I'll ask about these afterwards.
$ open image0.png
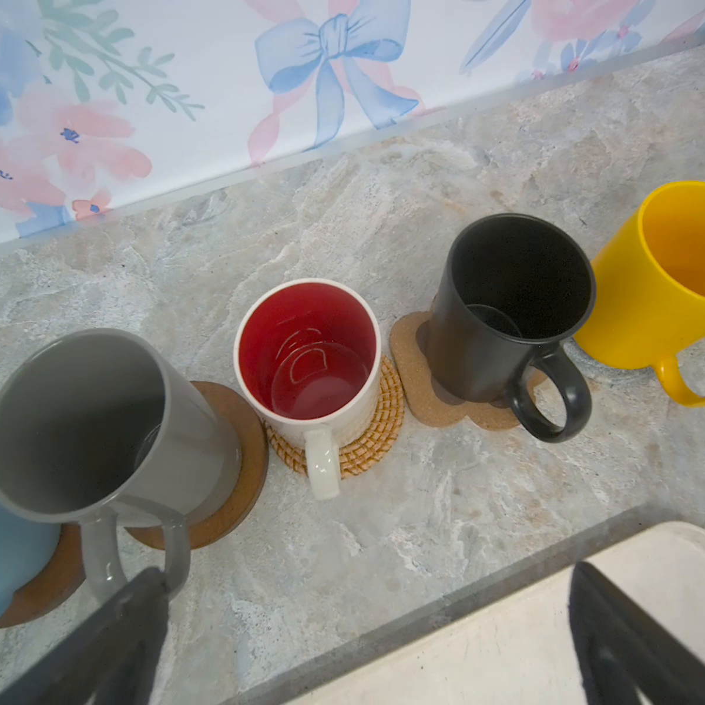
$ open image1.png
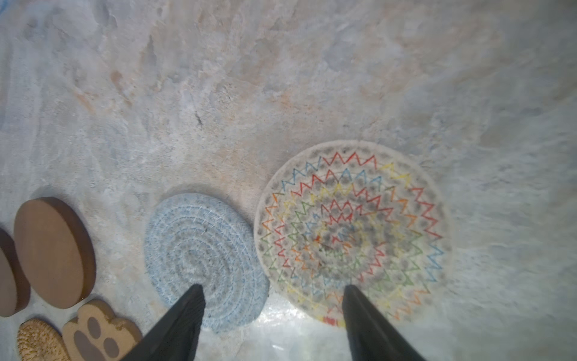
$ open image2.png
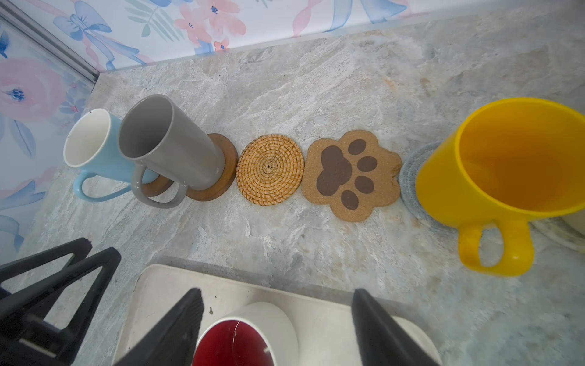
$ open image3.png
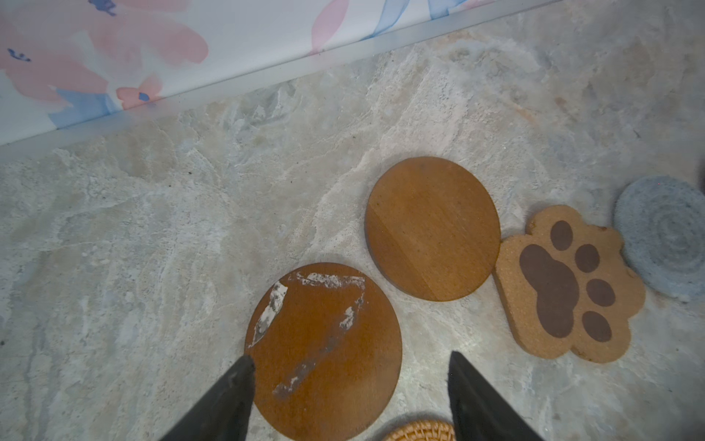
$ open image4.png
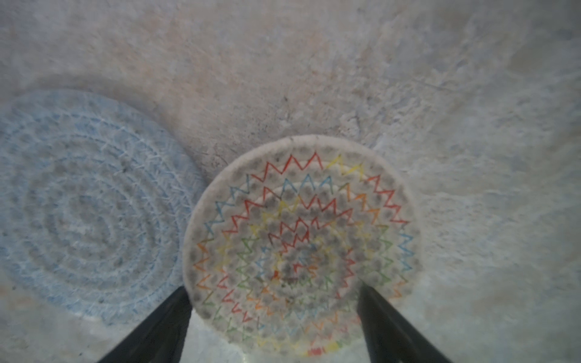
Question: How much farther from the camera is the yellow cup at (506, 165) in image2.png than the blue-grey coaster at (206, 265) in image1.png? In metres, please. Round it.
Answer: 0.05

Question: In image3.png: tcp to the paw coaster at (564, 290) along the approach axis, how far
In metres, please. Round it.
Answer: 0.09

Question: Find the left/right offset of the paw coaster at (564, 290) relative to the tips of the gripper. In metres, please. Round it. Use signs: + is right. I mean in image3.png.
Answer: 0.18

